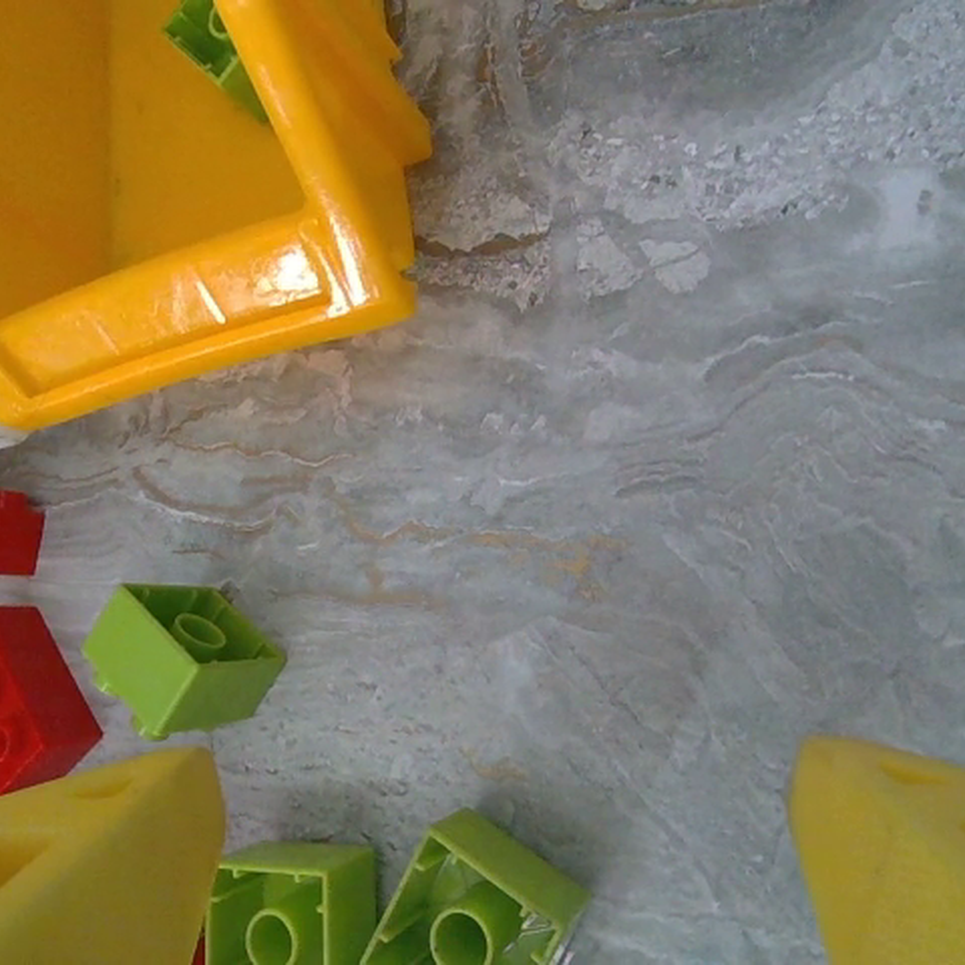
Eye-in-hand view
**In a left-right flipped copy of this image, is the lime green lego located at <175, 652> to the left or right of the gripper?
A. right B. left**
A.

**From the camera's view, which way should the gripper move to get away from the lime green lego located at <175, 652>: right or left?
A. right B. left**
A.

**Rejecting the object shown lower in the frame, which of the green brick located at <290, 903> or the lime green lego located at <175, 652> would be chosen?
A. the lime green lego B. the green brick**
A.

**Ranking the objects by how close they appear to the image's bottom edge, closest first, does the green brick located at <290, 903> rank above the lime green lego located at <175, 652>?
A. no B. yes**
B.

